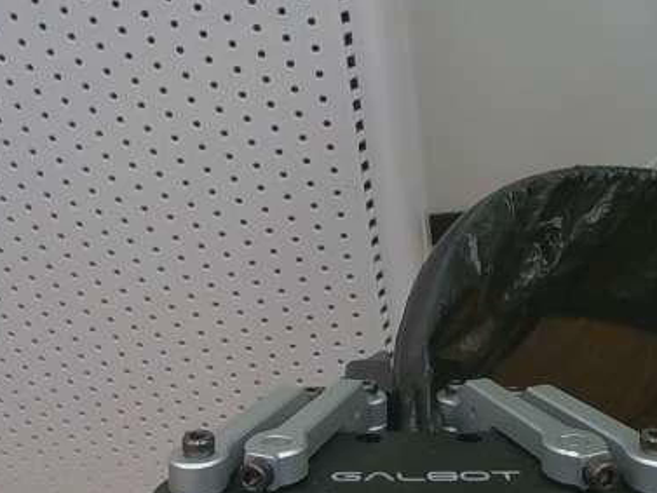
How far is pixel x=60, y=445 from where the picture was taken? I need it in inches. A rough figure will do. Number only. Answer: 23
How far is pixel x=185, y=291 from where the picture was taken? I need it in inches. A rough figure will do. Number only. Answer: 20
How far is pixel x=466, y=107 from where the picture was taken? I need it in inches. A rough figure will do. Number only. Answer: 43
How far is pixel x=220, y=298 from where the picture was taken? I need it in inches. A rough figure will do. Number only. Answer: 20
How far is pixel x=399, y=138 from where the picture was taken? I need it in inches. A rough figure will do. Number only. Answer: 18
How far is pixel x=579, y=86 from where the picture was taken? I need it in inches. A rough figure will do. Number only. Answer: 41
